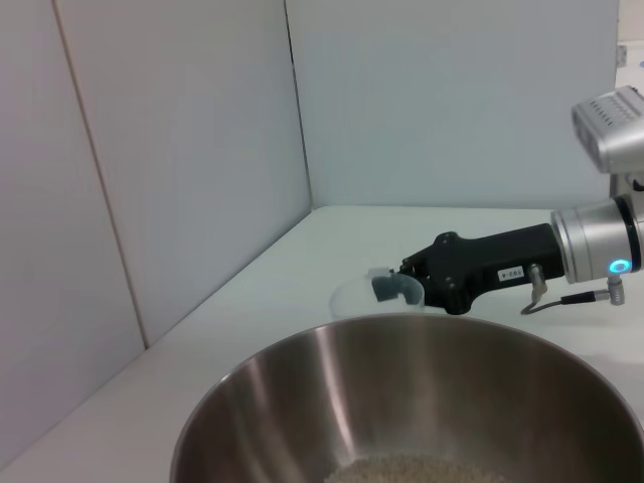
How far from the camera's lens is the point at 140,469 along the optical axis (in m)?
0.426

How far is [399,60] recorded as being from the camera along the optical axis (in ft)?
2.538

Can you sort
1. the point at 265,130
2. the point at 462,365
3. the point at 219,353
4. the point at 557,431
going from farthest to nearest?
the point at 265,130, the point at 219,353, the point at 462,365, the point at 557,431

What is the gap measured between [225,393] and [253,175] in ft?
1.426

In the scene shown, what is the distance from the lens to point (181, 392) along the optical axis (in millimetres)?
504

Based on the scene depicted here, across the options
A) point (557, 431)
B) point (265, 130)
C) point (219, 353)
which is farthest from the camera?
point (265, 130)

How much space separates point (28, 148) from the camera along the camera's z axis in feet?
1.475

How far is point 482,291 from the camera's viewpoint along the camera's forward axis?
0.454 meters

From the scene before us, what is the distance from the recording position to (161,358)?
1.832 ft

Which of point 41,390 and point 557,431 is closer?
point 557,431

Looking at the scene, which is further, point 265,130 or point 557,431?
point 265,130

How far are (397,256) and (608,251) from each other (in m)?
0.297

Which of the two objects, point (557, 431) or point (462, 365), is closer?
point (557, 431)

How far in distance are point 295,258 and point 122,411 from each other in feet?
0.981

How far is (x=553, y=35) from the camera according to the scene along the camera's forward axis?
694 mm

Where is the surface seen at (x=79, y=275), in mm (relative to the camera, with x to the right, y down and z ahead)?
(-190, 25, 499)

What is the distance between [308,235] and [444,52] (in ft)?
0.923

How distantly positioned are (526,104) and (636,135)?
38.4 cm

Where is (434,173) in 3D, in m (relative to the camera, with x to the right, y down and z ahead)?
(0.158, -0.094, 0.818)

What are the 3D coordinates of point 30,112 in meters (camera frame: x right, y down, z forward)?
(-0.207, -0.096, 0.450)

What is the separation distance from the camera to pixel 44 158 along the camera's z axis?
1.520 feet

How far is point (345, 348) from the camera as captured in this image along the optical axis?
15.57 inches

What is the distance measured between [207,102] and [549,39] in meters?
0.389
